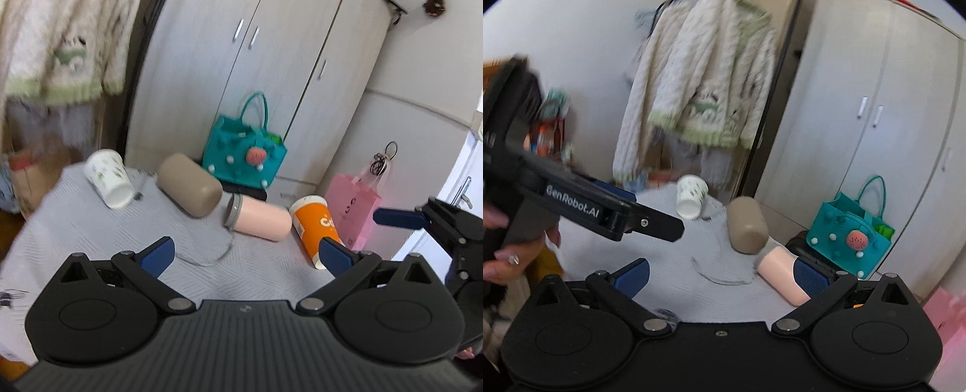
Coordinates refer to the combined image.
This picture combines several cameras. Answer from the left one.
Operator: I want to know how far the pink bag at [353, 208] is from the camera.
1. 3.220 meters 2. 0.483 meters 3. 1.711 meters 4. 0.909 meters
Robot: 4
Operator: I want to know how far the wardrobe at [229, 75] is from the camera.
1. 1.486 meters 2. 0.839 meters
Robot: 2
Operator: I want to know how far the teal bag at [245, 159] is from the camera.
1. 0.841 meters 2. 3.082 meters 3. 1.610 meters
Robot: 1
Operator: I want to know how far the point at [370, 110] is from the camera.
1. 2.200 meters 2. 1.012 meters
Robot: 2
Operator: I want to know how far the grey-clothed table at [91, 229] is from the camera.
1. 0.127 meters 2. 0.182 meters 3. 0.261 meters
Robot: 3
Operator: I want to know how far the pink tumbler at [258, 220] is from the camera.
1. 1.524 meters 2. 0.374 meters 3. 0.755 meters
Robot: 2
